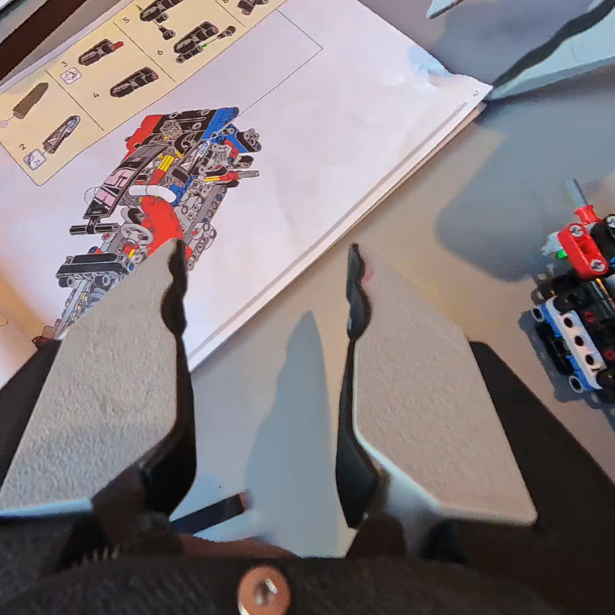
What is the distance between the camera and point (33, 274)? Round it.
8 inches
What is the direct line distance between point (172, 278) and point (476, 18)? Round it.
10 inches
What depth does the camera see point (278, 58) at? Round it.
9 inches
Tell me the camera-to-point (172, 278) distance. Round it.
4 inches
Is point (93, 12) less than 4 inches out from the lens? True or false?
false
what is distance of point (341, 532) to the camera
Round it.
7 inches
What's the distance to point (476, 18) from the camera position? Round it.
10 inches
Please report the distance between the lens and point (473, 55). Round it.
10 inches
